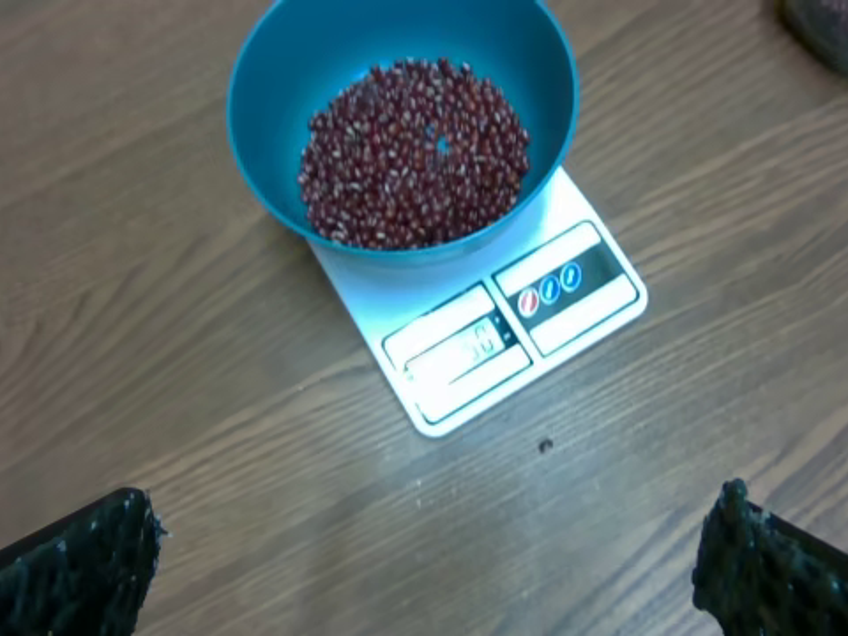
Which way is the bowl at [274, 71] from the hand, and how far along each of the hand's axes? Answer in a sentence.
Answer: In gripper coordinates, the offset from the fingertips to the bowl at [274, 71] is 0.085 meters to the left, 0.057 meters up and 0.254 meters forward.
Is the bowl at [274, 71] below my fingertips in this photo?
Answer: No.
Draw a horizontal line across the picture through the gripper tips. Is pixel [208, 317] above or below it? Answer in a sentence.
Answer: In the picture, pixel [208, 317] is above the gripper tips.
